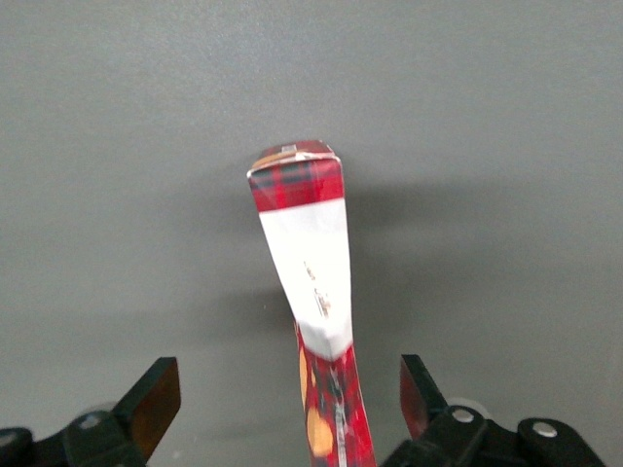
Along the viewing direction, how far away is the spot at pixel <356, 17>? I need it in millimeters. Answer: 235mm
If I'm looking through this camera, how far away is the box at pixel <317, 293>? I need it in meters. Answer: 0.179m
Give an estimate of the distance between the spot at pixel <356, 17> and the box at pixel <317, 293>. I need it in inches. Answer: 6.9in
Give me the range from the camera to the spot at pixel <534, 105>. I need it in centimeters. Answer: 25.4cm
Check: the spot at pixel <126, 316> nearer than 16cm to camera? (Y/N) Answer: N
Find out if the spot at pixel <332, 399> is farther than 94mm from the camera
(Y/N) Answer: Y
